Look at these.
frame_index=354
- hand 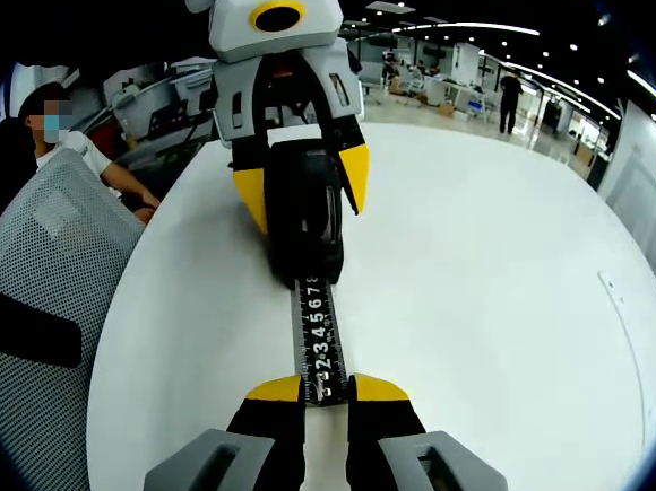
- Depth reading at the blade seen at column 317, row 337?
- About 13.0 cm
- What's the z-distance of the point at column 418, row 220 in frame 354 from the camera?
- About 22.6 cm
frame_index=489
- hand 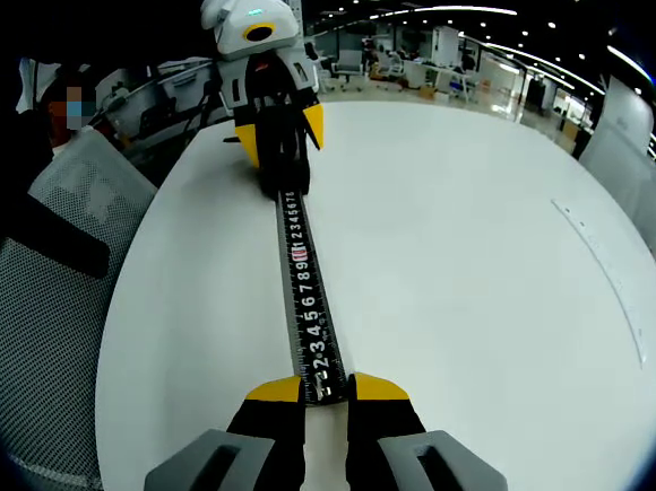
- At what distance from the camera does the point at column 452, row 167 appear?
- About 28.5 cm
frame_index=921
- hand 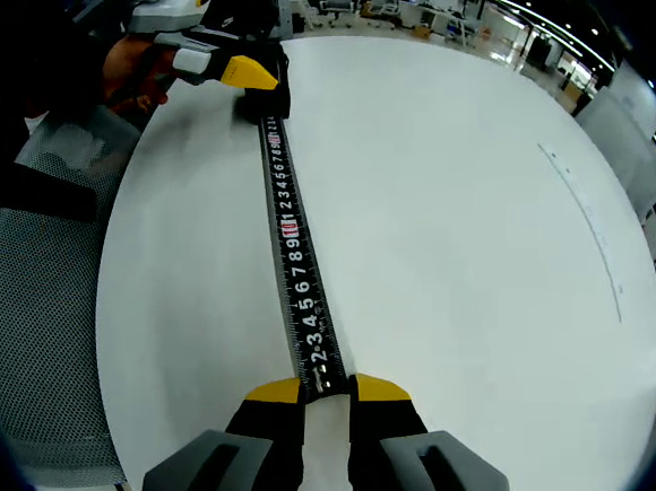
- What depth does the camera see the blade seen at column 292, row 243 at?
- About 14.5 cm
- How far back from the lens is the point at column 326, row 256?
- About 15.7 cm
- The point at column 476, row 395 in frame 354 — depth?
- About 10.8 cm
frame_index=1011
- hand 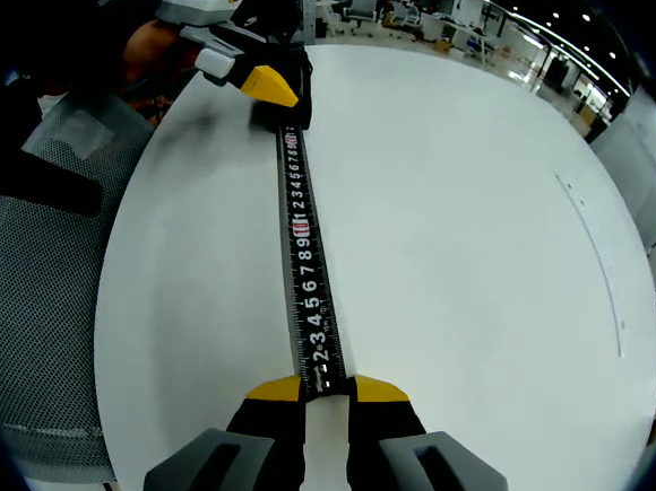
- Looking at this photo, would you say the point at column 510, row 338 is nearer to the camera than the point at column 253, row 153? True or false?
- True
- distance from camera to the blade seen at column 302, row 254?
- About 13.5 cm
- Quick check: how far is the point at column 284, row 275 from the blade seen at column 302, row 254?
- About 1.8 cm
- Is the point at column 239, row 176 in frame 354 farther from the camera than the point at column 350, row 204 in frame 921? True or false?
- False
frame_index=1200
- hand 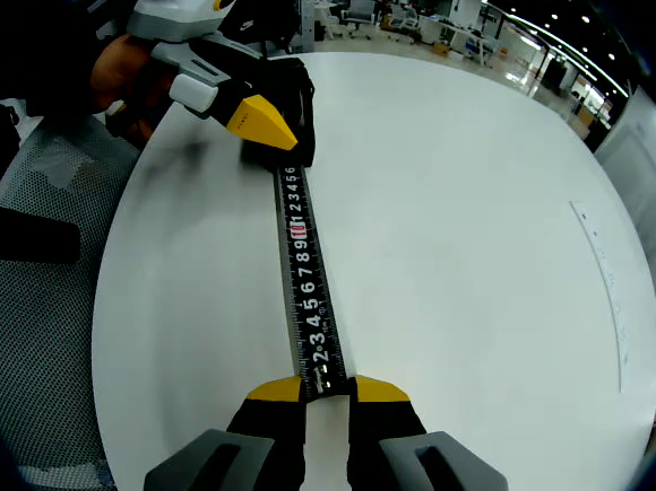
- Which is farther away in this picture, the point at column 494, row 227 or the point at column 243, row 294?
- The point at column 494, row 227
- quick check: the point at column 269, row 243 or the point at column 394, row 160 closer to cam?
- The point at column 269, row 243
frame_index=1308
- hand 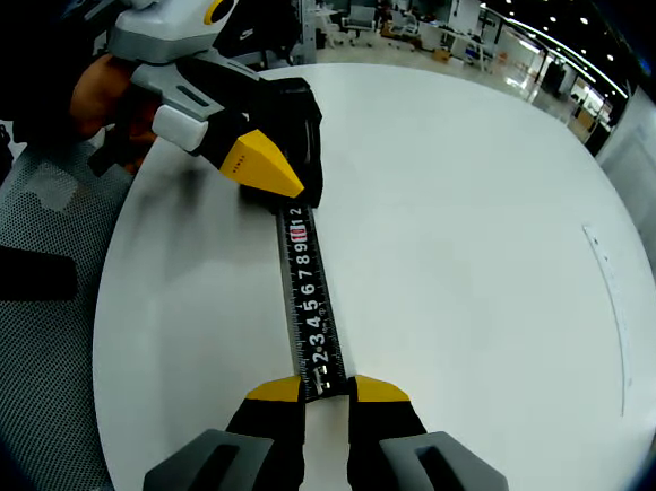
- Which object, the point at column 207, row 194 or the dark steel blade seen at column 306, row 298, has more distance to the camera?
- The point at column 207, row 194
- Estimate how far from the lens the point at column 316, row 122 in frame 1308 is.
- About 14.7 cm
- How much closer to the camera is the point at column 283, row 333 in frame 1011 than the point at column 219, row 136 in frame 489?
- 27.4 cm
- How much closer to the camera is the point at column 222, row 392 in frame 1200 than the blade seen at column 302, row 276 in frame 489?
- 4.6 cm
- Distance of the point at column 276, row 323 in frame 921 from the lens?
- About 13.8 cm
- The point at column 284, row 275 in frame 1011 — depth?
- About 14.1 cm
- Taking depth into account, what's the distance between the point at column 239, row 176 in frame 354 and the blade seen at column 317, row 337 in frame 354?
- About 11.5 cm
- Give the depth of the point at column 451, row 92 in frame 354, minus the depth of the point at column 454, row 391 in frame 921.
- 302.7 cm
